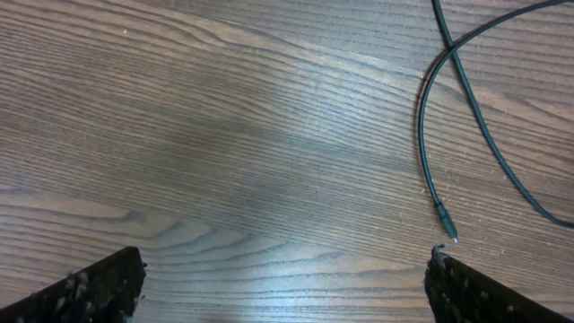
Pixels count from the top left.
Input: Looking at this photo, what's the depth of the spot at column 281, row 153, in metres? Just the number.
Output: 0.239
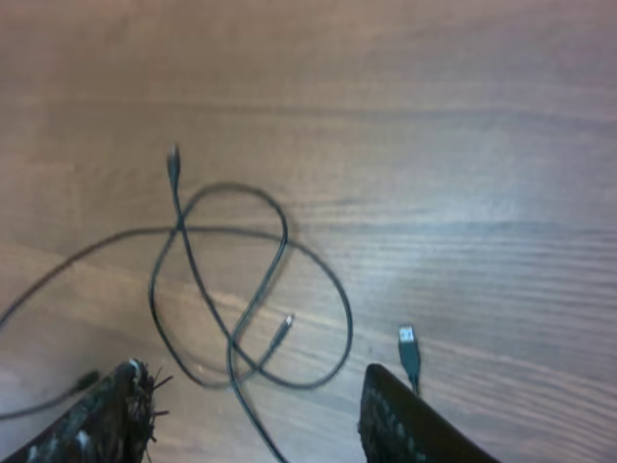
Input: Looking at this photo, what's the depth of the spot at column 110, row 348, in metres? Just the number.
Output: 0.485
